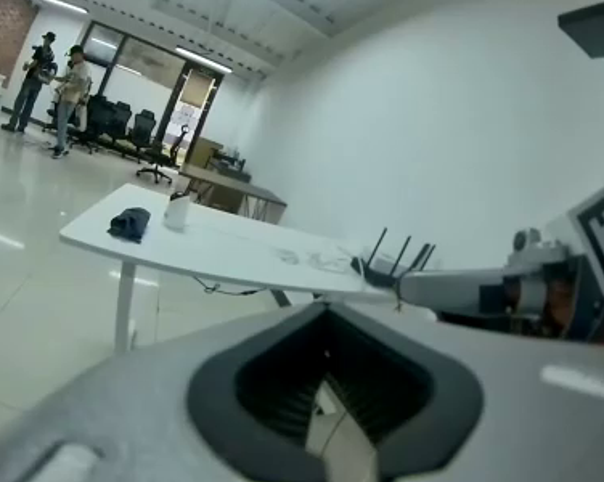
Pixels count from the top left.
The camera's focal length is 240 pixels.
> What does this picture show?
A tilted view of a bright, white-walled room with a white table, a black device with antennas, office chairs and two people standing in the background, with a gripper in the foreground.
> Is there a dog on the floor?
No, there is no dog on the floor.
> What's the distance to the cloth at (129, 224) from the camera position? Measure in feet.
1.7
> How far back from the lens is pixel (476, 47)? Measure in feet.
2.7
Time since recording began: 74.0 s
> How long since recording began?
74.0 seconds
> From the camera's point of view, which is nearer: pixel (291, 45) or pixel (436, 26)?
pixel (436, 26)
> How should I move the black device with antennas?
Hold it by its body rather than the antennas, and check for attached cables first.
